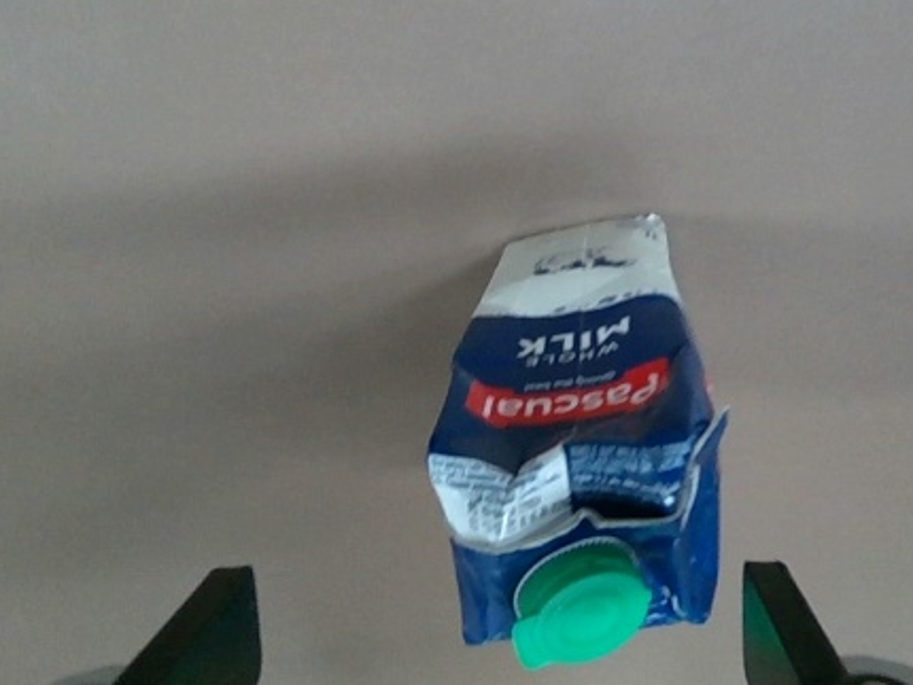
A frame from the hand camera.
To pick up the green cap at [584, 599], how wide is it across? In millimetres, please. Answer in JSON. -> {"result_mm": 34}
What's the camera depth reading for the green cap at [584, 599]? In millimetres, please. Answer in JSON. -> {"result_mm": 194}
